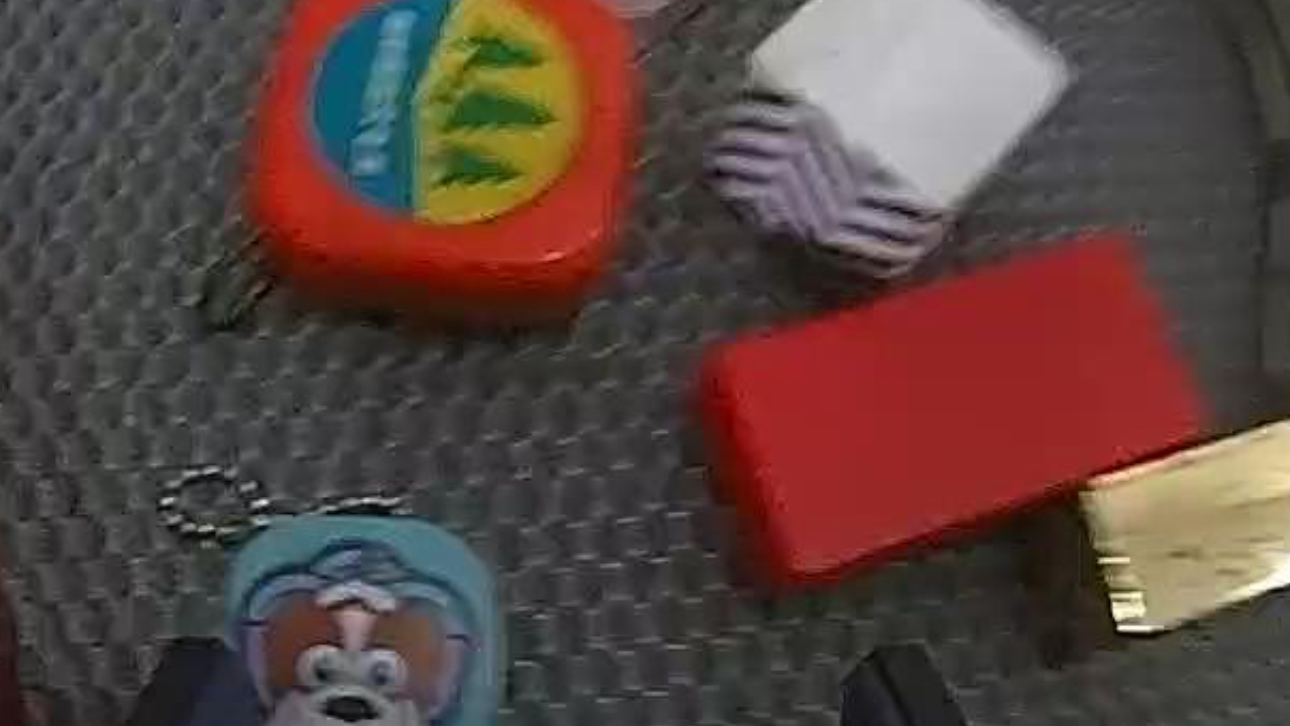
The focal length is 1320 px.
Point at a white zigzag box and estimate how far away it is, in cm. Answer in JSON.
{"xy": [900, 103], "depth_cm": 15.1}
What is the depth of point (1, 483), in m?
0.15
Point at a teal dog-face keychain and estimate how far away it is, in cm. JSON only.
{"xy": [366, 705], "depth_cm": 12.7}
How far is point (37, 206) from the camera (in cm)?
16.8
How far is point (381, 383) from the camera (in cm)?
16.4
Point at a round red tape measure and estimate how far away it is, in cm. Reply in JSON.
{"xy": [451, 146], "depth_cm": 15.7}
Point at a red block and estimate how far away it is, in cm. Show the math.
Pixel: (942, 434)
Edge pixels: (912, 285), (992, 522)
Size in the image = √((992 − 912)² + (522 − 285)²) = 250 px
Physical size ≈ 3.0 cm
Distance from the camera = focal length × physical size / size in the image = 1320 × 3.0 / 250 = 15.8 cm
